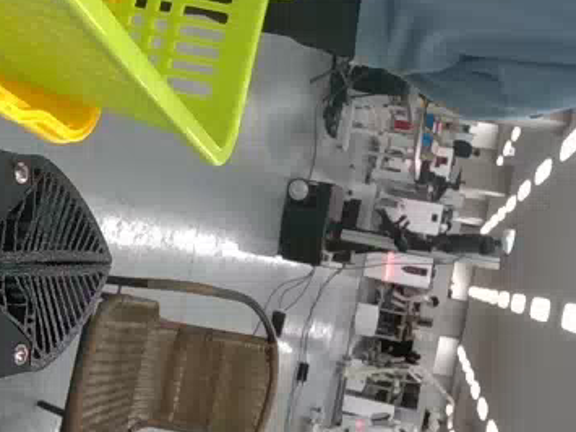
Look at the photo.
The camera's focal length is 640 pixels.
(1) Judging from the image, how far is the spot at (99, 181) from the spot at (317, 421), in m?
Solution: 6.230 m
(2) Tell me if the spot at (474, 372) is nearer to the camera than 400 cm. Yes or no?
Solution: no
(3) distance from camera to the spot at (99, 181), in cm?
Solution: 217.2 cm
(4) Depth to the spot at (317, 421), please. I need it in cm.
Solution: 772.1 cm
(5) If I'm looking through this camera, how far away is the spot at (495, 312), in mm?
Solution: 8692 mm
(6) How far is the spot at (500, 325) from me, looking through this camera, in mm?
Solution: 8916 mm
